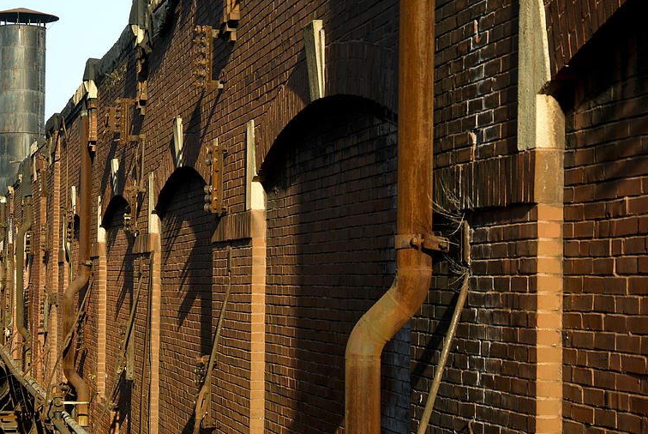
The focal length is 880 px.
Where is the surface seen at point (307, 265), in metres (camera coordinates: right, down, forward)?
(-0.13, 0.38, 6.89)

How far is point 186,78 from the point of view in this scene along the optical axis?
10.0 meters

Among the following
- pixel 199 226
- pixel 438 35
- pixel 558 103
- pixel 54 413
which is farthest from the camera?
pixel 54 413

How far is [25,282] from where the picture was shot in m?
29.7

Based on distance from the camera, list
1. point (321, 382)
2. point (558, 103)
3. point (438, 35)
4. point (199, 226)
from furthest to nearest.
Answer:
point (199, 226), point (321, 382), point (438, 35), point (558, 103)

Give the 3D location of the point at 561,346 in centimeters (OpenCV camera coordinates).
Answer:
(104, 57, 389)

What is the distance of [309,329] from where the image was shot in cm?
677

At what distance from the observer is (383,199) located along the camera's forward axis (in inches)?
222

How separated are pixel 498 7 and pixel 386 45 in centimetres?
120

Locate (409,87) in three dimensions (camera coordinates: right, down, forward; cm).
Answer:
(43, -65, 447)

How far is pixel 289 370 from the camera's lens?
7.10m

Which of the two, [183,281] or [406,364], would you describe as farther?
[183,281]

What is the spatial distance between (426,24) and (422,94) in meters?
0.36

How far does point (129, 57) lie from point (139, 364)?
15.0 ft

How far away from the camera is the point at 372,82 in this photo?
17.9ft

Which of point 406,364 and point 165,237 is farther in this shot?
point 165,237

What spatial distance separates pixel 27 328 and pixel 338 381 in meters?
22.8

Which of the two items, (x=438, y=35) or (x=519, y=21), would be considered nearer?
(x=519, y=21)

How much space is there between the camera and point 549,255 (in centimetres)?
390

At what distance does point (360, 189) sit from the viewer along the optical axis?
6000mm

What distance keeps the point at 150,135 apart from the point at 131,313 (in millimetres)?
2421

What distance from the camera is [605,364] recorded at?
12.0ft

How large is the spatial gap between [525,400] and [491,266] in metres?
0.66
